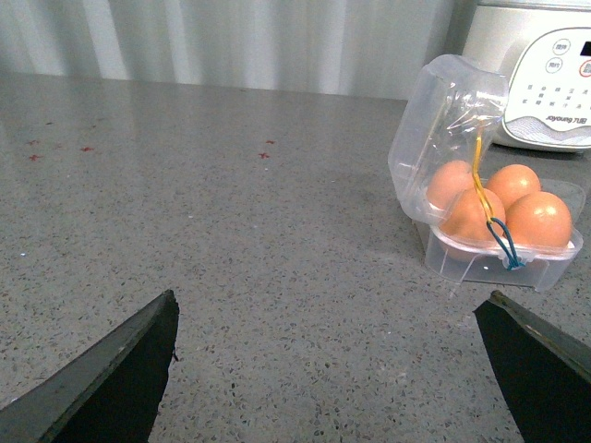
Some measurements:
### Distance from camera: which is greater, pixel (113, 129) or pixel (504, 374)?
pixel (113, 129)

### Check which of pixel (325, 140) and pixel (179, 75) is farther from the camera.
pixel (179, 75)

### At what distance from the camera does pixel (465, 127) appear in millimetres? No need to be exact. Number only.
199

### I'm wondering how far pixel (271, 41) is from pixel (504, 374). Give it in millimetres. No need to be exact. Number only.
717

